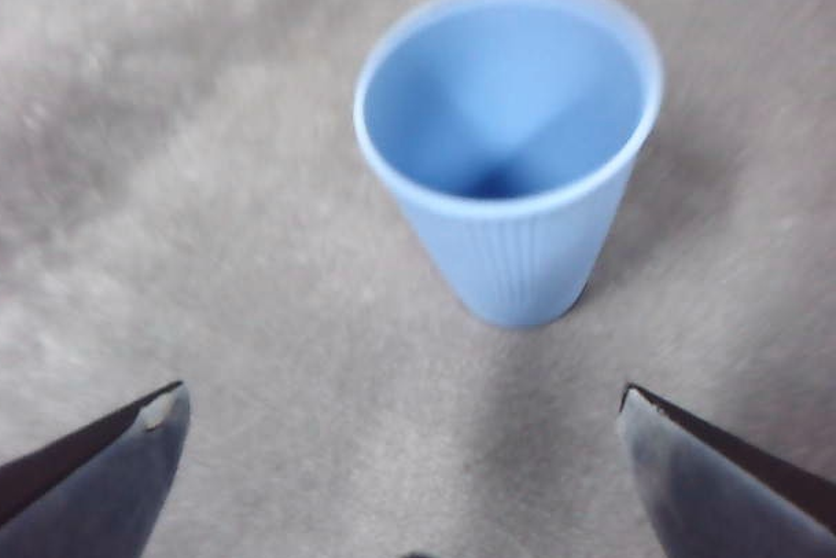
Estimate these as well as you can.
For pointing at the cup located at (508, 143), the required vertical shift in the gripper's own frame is up.
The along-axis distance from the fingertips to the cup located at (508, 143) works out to 11.3 cm.
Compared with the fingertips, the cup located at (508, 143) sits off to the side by 3.7 cm to the right.
